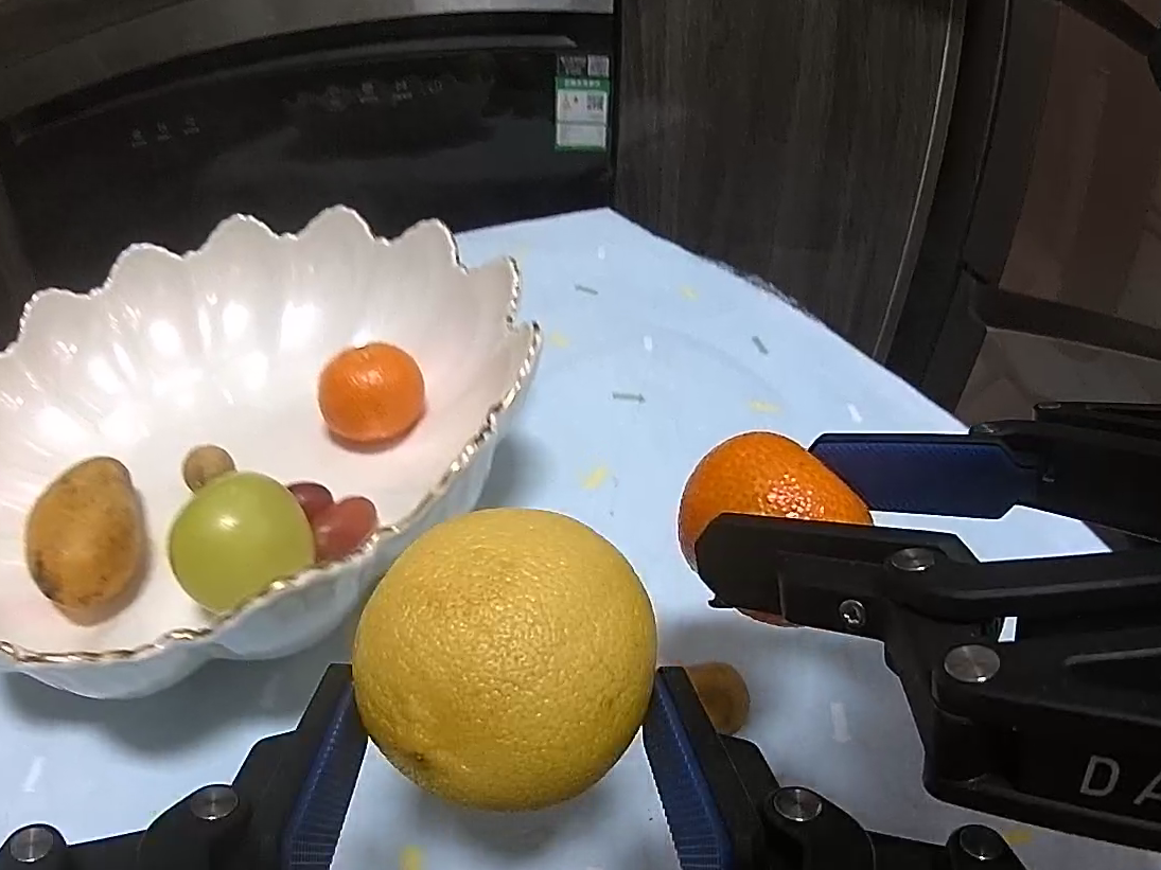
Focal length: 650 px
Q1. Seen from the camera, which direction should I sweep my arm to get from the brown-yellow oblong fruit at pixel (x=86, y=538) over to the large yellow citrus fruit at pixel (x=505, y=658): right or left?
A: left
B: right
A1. B: right

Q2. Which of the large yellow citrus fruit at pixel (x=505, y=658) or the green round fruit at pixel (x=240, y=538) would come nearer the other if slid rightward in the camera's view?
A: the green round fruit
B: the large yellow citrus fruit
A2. A: the green round fruit

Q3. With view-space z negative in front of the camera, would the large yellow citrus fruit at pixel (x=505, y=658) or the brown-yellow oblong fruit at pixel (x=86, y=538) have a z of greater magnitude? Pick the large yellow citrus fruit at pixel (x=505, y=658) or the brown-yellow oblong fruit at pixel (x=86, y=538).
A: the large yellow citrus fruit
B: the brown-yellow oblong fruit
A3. B: the brown-yellow oblong fruit

